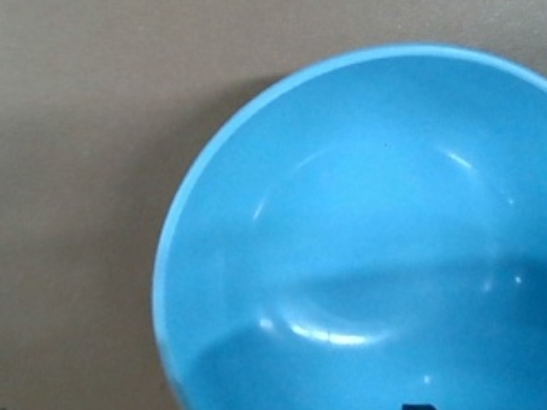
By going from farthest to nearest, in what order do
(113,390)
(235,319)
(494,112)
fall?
(113,390)
(235,319)
(494,112)

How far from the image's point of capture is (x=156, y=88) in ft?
0.717

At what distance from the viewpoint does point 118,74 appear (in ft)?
0.711

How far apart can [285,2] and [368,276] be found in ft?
0.312

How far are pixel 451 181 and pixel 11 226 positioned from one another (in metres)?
0.148

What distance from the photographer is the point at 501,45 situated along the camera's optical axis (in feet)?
0.732

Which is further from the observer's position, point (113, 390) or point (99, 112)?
point (113, 390)

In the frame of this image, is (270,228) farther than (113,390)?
No

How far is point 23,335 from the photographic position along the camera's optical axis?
0.233 meters

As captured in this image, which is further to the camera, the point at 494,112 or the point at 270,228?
the point at 270,228

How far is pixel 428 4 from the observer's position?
8.61 inches

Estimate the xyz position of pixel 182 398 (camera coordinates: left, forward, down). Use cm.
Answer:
(2.5, 18.3, 5.2)

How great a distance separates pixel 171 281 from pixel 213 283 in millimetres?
26

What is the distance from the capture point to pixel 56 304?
9.13 inches

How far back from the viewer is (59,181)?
223mm

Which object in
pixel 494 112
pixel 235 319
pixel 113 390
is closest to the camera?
pixel 494 112

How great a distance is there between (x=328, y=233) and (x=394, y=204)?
24mm

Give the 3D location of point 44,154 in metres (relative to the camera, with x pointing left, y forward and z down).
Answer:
(0.077, 0.221, -0.017)

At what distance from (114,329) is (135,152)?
0.063m

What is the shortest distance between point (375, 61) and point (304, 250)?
0.074 meters

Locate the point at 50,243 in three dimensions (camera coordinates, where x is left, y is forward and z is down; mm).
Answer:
(76, 227, 13)

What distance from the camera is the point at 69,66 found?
0.706 ft

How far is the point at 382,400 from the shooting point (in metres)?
0.225
